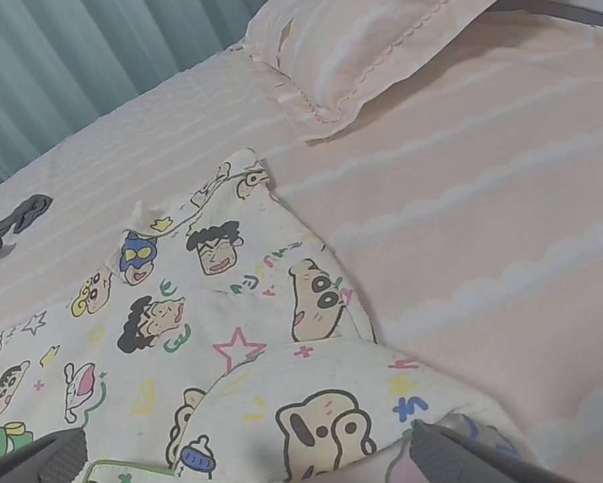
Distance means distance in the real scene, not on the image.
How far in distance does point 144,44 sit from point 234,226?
134.4 cm

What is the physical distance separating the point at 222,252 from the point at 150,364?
0.311ft

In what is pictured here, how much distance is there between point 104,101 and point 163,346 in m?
1.47

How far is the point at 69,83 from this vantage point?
1186 mm

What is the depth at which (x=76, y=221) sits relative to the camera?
0.42 m

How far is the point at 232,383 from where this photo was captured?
0.16 meters

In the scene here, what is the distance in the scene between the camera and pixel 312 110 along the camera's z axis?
38.1 centimetres

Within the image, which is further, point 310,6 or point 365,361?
point 310,6

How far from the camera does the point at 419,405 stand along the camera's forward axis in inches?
4.53

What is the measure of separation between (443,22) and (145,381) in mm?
427

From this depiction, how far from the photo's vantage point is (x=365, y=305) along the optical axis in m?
0.19

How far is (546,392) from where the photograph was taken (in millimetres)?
126

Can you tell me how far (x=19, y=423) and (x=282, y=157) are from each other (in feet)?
1.06

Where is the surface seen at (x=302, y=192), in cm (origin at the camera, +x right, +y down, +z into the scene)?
(0.2, -3.9, 28.0)

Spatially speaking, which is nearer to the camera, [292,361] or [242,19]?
[292,361]

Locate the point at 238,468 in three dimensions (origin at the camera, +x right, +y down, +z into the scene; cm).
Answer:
(-2.3, 9.4, 12.5)

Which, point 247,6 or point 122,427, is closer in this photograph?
point 122,427

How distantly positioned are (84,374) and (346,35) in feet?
1.28

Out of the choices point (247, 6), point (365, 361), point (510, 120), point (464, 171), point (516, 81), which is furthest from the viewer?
point (247, 6)

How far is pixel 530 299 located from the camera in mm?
159

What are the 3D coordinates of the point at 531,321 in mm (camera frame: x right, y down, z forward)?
(111, 36, 151)

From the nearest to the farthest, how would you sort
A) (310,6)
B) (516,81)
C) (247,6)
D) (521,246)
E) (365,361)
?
(365,361) < (521,246) < (516,81) < (310,6) < (247,6)

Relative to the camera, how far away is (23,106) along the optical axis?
1165mm
